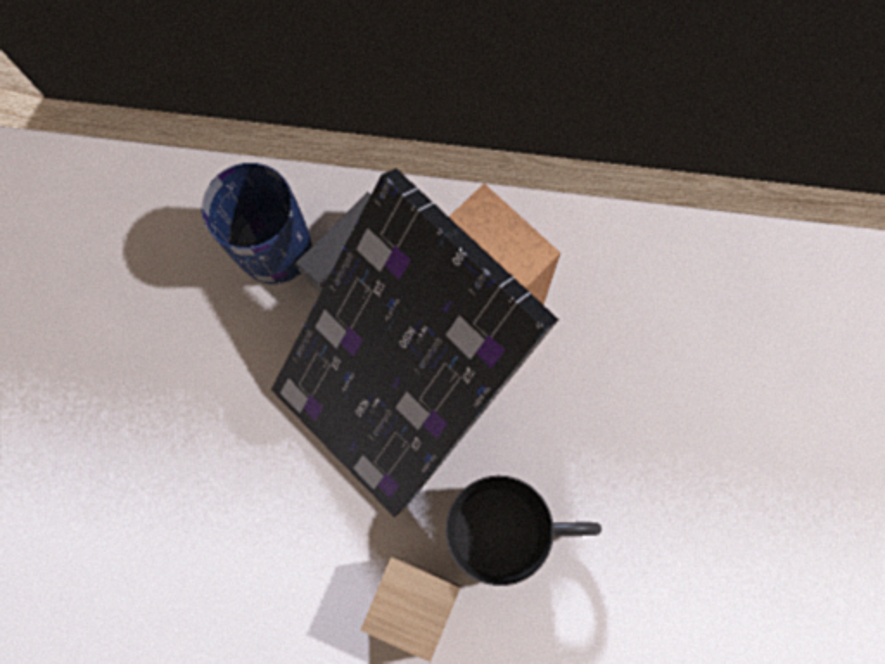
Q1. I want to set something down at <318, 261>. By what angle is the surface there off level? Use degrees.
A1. 0 degrees

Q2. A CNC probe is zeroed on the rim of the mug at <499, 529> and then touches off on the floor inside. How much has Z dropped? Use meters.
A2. 0.07 m

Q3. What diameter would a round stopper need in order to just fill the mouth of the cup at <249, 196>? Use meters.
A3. 0.07 m

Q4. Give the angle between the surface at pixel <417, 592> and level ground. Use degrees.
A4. 0 degrees

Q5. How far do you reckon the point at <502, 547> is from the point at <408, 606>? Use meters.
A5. 0.10 m

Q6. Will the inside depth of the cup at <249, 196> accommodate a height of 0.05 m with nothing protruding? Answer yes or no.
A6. yes

